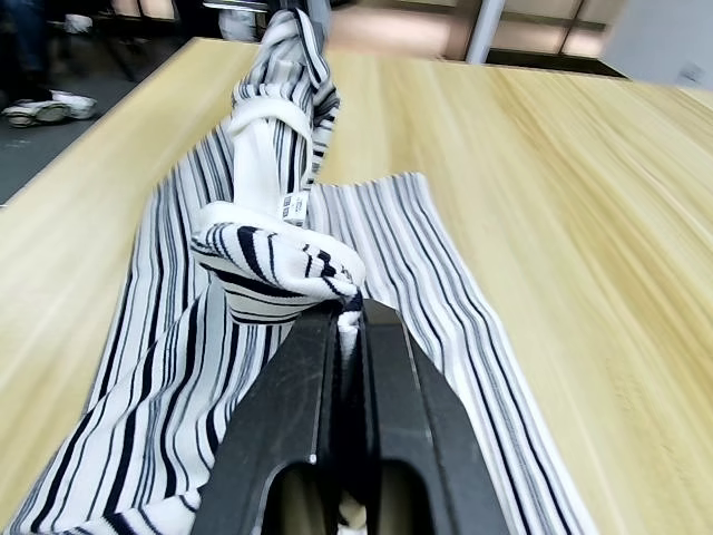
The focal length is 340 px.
Operator: Which object lies further away from the lens, the spot at x=328, y=388 or the spot at x=626, y=347?
Robot: spot at x=626, y=347
Operator: Between the spot at x=513, y=98 and the spot at x=399, y=357, which is nearer the lens?
Robot: spot at x=399, y=357
Operator: Say the depth of the spot at x=371, y=385. In centimeters, please. Just the number.
Robot: 6.3
Operator: How far is the spot at x=640, y=195 from where the picture was taken? In centimeters, please. Just the number.
Robot: 35.9
Operator: Estimate the real-world distance between the spot at x=640, y=195 and the spot at x=513, y=98. In centimeters, please. Just the number.
Robot: 25.9
Operator: What's the camera's distance to the spot at x=657, y=292? In centimeters, please. Just the number.
Robot: 26.3
